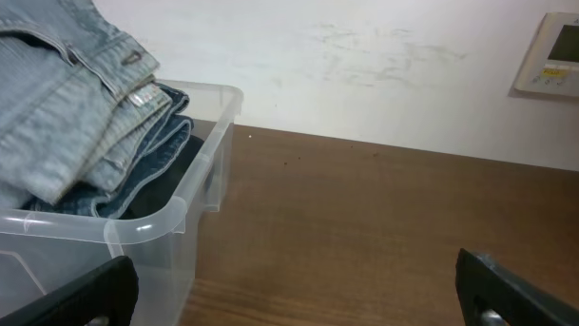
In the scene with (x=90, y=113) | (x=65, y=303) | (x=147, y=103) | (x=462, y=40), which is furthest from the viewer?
(x=462, y=40)

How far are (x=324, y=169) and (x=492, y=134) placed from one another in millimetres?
346

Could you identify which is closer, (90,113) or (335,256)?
(90,113)

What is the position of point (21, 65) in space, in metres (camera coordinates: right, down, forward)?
(-0.188, -0.069, 0.210)

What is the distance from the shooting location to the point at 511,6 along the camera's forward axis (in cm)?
48.7

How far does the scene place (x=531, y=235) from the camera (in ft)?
1.374

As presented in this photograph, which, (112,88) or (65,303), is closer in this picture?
(65,303)

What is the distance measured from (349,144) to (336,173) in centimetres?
12.1

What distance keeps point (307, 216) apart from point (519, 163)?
18.96 inches

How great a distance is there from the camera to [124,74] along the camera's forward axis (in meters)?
0.264

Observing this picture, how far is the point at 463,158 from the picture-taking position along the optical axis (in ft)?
1.997

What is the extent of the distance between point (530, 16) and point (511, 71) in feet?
0.283

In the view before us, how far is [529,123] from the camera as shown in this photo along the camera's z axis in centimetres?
57.2

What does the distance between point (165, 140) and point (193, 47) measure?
1.141 ft

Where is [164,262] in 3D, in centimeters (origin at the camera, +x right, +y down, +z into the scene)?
(-8.4, 6.7, 20.7)

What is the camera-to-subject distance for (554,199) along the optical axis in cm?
50.7

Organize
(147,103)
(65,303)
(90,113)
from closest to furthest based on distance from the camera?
(65,303) < (90,113) < (147,103)

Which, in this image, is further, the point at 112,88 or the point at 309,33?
the point at 309,33

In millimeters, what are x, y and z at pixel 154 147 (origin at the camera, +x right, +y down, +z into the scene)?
(-125, -14, 282)

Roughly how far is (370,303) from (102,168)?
26.5 centimetres

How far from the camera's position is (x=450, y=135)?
0.603 metres

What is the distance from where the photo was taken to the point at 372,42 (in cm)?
53.9

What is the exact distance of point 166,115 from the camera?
312 mm
